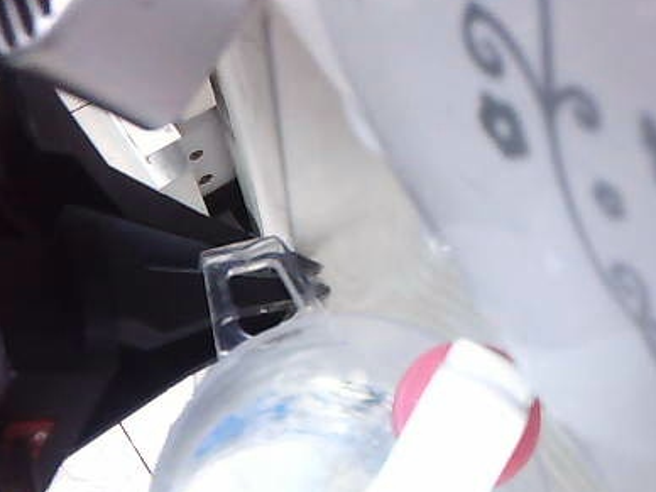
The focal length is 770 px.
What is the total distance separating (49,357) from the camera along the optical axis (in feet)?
0.41

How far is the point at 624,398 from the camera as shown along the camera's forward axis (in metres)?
0.07

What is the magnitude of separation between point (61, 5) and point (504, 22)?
5.0 cm

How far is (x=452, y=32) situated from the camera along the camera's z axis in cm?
6.6

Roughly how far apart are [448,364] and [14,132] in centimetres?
9.6

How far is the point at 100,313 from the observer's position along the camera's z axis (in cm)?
14.0

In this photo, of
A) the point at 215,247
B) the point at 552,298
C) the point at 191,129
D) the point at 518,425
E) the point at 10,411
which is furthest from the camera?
the point at 191,129

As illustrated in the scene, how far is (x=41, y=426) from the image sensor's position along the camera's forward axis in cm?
13.5

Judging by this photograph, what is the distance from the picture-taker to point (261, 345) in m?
0.15

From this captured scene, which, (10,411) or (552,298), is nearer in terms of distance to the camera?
(552,298)

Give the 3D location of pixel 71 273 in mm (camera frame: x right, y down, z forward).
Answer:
(-44, 5, 139)

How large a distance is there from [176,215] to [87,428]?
0.05m

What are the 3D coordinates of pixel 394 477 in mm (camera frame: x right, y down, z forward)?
(9, 31, 100)

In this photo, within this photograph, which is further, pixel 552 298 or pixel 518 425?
pixel 518 425

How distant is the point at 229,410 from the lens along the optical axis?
15.0 cm

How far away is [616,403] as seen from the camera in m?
0.07

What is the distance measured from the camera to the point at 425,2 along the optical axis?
0.07 metres

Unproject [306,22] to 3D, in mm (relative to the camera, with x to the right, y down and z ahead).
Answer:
(-2, -27, 95)

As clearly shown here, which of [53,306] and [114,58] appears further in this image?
[53,306]

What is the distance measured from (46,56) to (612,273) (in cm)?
6.5

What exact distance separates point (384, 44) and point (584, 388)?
0.04 m

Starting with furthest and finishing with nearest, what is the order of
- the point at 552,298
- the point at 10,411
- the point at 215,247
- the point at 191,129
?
the point at 191,129
the point at 215,247
the point at 10,411
the point at 552,298
